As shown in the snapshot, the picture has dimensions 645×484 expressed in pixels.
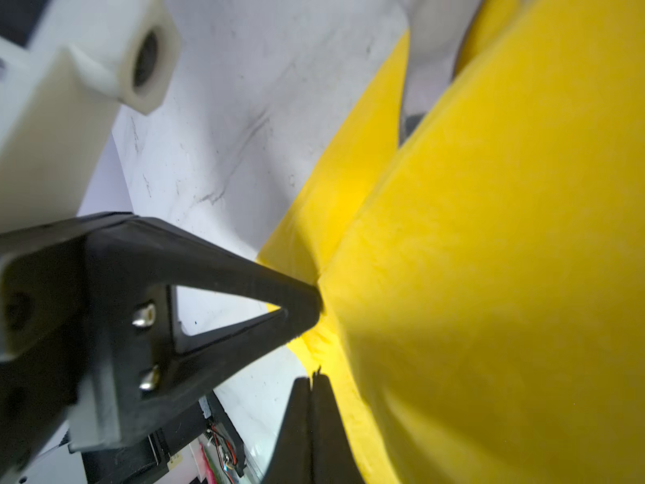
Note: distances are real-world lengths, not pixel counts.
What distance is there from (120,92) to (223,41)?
6.1 centimetres

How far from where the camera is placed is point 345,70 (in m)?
0.077

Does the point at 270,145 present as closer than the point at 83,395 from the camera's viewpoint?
No

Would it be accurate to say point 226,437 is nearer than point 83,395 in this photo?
No

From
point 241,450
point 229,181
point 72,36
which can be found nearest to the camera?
point 72,36

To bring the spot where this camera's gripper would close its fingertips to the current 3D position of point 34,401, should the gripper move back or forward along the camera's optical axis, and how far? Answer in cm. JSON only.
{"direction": "back", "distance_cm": 2.7}

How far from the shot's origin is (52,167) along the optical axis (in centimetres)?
8.2

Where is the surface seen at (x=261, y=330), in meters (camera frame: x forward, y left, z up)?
(0.108, 0.025, -0.033)

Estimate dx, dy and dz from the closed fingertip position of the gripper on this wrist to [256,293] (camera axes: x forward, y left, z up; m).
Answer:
(0.004, 0.019, 0.030)

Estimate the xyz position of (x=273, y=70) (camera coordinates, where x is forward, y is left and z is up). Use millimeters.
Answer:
(98, 18, 59)

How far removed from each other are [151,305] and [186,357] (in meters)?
0.031

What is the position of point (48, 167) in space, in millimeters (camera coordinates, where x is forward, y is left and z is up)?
(81, 87, 22)

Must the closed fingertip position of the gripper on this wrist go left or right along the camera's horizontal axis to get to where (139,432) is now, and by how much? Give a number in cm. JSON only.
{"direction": "left", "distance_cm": 5.5}

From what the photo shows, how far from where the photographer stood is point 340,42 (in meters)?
0.075

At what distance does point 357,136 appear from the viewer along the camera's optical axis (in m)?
0.079

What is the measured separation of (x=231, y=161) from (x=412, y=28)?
0.107m

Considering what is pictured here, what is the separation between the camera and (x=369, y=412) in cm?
10.2

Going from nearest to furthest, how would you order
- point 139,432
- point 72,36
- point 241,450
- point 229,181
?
point 72,36 < point 139,432 < point 229,181 < point 241,450

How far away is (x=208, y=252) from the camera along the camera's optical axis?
0.097m

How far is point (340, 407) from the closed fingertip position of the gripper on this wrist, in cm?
4.1

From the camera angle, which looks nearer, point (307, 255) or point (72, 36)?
point (72, 36)

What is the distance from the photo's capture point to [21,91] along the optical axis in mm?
64

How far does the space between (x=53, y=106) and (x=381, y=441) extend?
14.3 cm

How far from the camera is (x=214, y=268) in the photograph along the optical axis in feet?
0.300

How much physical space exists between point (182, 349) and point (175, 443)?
31.9 cm

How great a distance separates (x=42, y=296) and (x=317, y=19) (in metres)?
0.099

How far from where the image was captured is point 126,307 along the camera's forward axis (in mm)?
80
